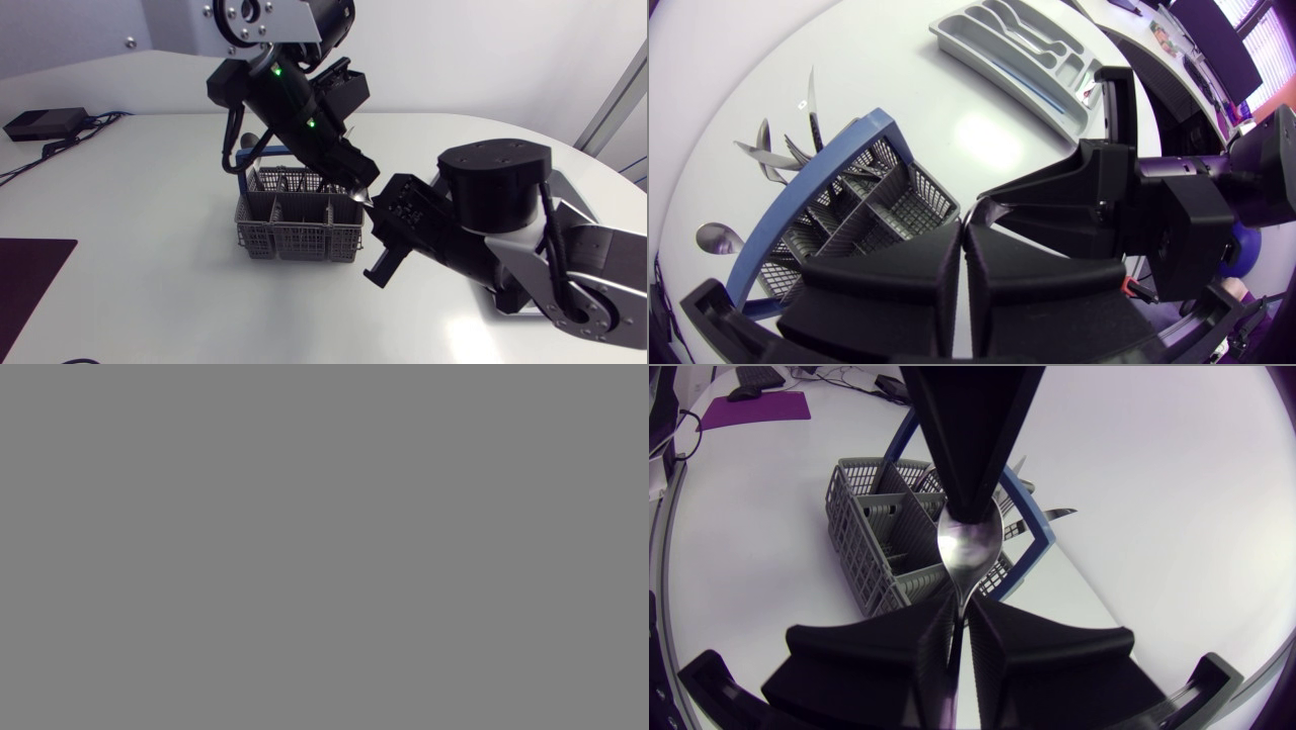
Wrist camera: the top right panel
- pixel (1116,108) further than 7 cm from cam
Return a boolean.
- true
- Depth-wise, which is further back, the blue handle at pixel (802,192) or pixel (1015,144)?
- pixel (1015,144)
- How far are pixel (1053,79) and the blue handle at pixel (802,192) from each other? Report lengths in centimetres.
- roughly 42.6 cm
- camera to pixel (884,181) distance pls
Report lengths in centimetres.
- roughly 21.1 cm
- Would you say pixel (1058,178) or pixel (996,154) is farther from the camera?
- pixel (996,154)
